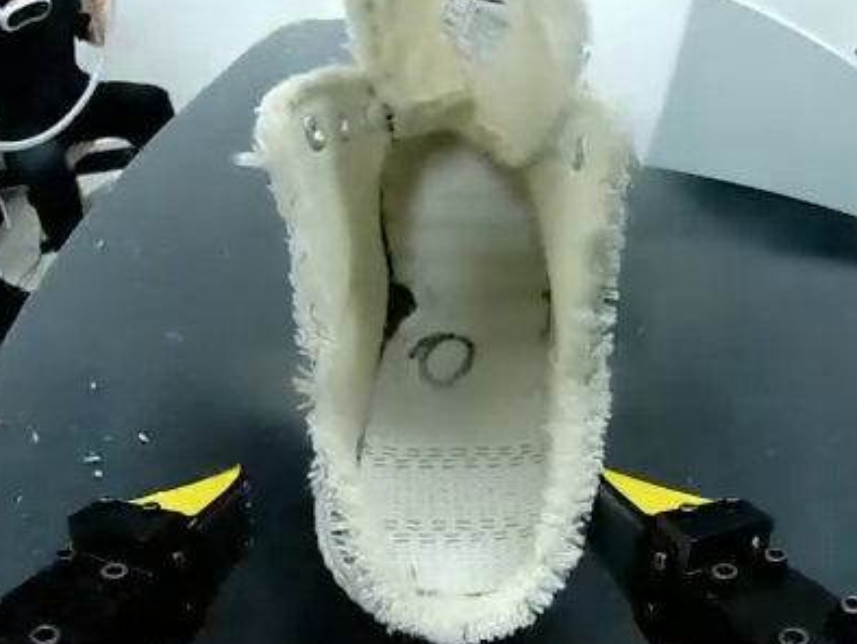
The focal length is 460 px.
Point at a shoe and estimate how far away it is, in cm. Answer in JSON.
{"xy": [442, 325], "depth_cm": 17.3}
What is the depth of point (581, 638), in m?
0.110
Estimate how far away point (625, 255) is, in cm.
22.4
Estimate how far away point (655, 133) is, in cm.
26.9
